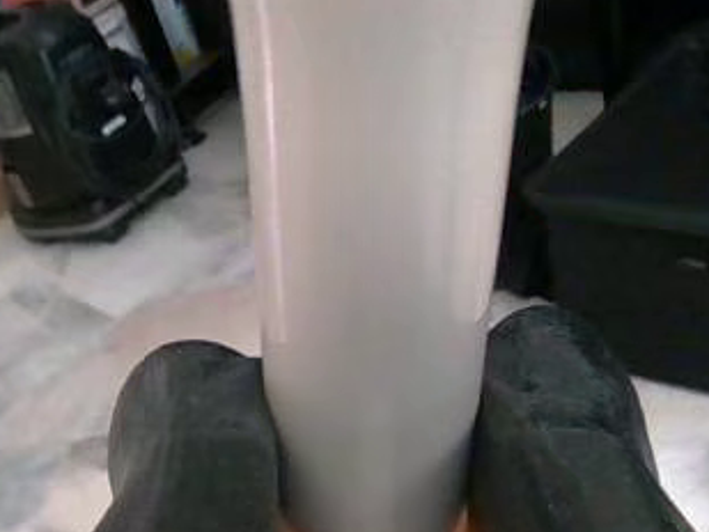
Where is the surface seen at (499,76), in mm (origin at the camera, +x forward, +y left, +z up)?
(72, -11, 14)

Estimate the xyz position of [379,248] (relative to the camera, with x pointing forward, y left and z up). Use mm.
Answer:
(74, -2, 1)

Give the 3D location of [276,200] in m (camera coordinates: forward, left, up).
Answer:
(0.074, 0.006, 0.005)

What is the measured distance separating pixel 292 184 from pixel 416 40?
1.4cm

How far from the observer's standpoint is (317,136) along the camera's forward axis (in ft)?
0.226

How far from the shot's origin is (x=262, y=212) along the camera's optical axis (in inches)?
3.03

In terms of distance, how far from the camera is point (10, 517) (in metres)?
1.188

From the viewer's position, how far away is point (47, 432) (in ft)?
4.322

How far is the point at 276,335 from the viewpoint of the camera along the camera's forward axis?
8.1 centimetres

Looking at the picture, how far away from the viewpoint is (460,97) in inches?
2.77

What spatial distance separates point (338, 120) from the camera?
0.223 feet

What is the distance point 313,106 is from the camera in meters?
0.068

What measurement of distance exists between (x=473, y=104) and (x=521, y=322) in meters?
0.042

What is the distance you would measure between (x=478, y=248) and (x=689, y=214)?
0.935 meters

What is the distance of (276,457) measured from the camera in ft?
0.248

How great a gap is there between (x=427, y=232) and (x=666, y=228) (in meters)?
0.946
